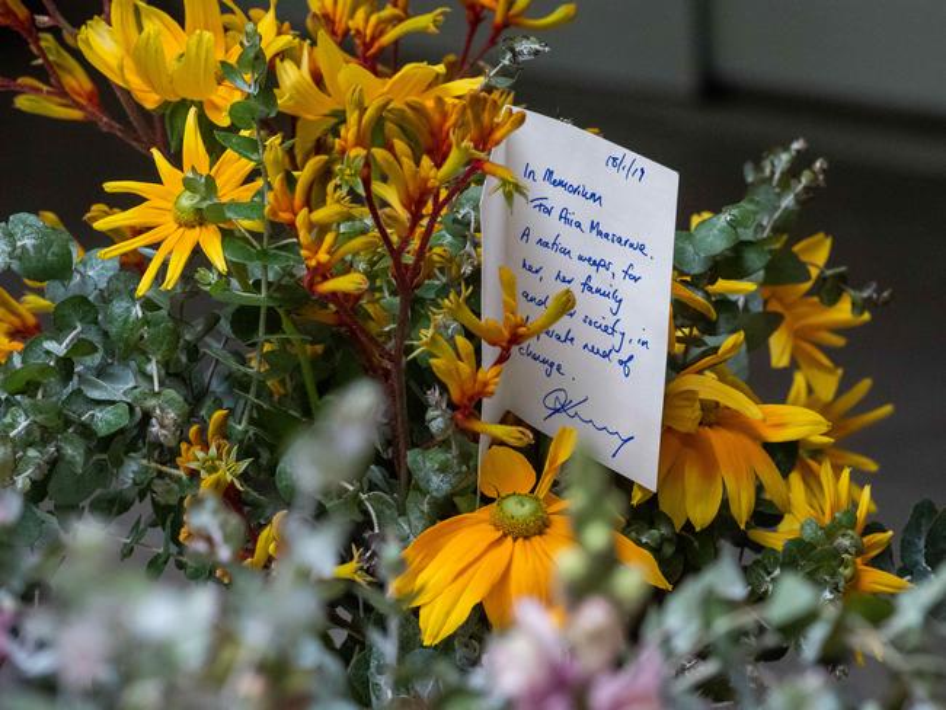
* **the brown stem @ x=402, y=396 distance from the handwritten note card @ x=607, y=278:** 10.4 centimeters
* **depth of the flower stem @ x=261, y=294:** 93.7 centimeters
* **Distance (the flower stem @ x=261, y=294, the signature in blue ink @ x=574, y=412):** 14.5 centimeters
